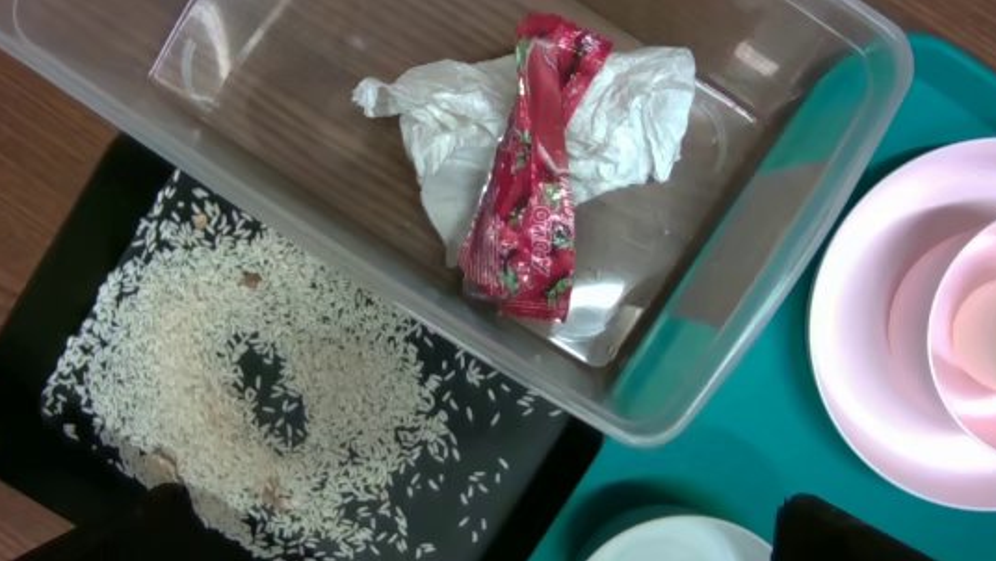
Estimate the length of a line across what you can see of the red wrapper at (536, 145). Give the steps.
Real size ≈ 13.2 cm
Opposite edges: (509, 313), (557, 18)
Size in the image = √((557 - 509)² + (313 - 18)²) = 299 px
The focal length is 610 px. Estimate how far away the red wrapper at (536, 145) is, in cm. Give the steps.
Distance from the camera = focal length × real size / size in the image = 610 × 13.2 / 299 = 26.9 cm
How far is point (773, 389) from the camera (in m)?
0.322
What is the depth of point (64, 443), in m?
0.320
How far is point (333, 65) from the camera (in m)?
0.317
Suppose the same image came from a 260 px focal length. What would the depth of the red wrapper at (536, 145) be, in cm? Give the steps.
Distance from the camera = focal length × real size / size in the image = 260 × 13.2 / 299 = 11.5 cm
